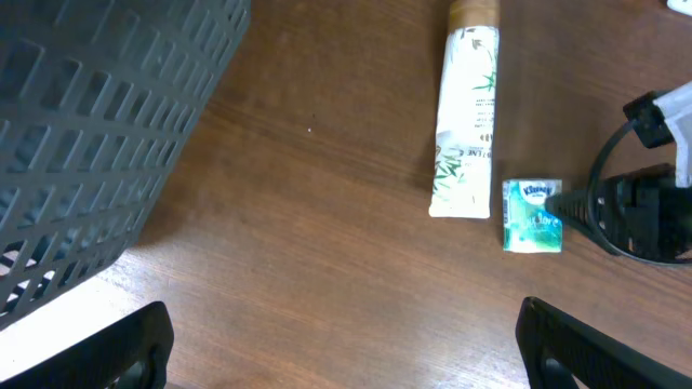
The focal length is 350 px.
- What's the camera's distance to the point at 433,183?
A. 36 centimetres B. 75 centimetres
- A
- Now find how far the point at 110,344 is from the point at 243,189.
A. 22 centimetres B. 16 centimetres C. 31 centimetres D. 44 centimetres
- C
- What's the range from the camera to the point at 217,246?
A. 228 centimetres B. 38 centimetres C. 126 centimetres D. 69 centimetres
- B
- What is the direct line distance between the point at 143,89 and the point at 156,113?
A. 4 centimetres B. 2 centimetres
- A
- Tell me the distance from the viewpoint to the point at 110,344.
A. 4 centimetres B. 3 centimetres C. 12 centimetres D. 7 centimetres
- D
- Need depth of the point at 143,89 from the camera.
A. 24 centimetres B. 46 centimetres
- A
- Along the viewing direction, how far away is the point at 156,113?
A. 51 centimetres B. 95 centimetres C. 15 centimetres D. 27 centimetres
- D
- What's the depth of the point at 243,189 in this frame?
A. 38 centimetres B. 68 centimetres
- A
